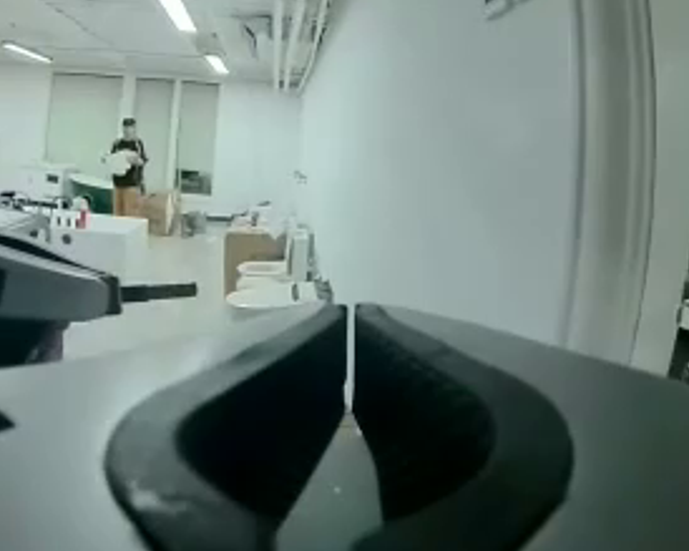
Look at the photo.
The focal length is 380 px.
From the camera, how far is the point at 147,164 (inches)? It's 165.9 in away.
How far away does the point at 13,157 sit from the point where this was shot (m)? 3.801 m, roughly.
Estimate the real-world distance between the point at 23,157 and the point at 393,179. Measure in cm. About 493.1 cm, straight-line.
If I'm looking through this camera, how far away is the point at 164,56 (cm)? Its depth is about 354.1 cm.
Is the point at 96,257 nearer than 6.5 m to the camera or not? yes
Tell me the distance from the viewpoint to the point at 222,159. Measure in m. Depth: 4.188 m.
